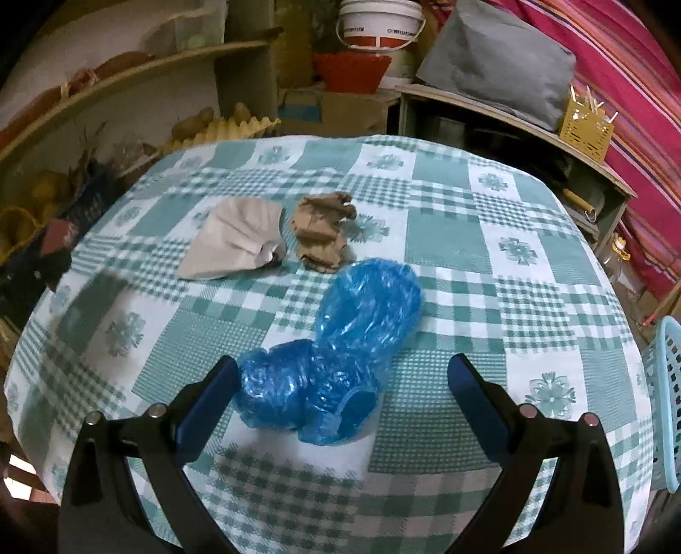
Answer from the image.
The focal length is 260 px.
Query: Give the 3D distance separating pixel (433, 491) and pixel (349, 363). In centimetres, please.
Result: roughly 8.7 cm
Query: What's the distance to pixel (268, 489) from the camera position? In centimetres, please.
Result: Approximately 9.9 cm.
Query: Is the camera closer to pixel (527, 219) than to pixel (433, 491)? True or false?
Result: false
Query: Check: pixel (349, 363) nearer than 7.5 cm to camera? True or false?
Result: false
